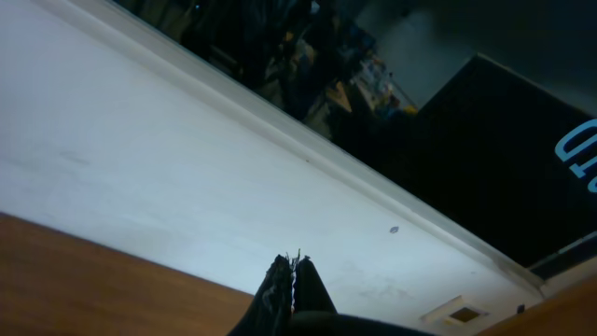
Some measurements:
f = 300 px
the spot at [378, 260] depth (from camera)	25.3 in.
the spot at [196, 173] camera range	18.6 in.
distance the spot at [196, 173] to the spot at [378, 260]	16.4 in.
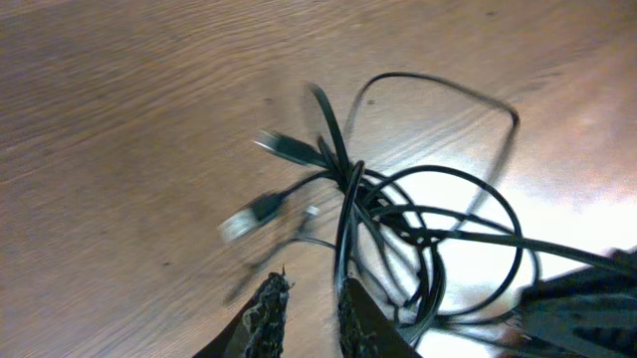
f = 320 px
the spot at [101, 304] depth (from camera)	10.5 in.
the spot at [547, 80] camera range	17.9 in.
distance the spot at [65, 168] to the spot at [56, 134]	1.1 in.
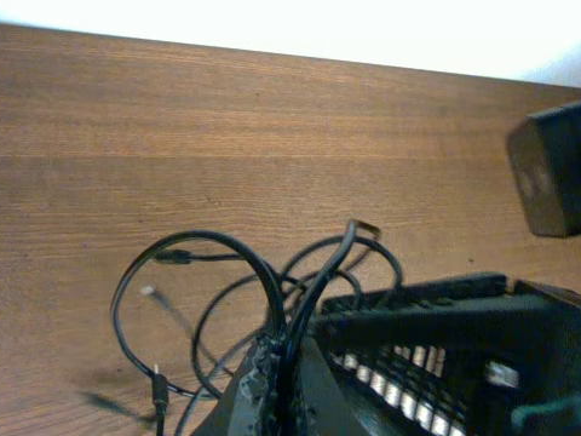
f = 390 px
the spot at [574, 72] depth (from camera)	26.7 in.
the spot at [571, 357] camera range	3.5 in.
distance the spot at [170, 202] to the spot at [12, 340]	7.7 in.
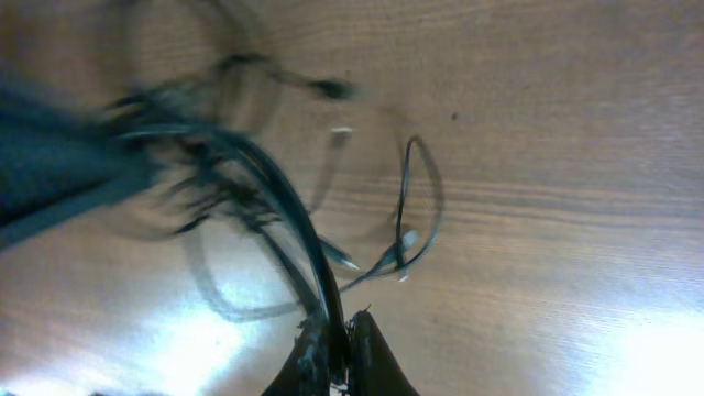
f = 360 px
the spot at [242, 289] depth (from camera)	17.0 in.
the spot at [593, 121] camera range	10.9 in.
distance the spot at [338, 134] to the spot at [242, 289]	8.8 in.
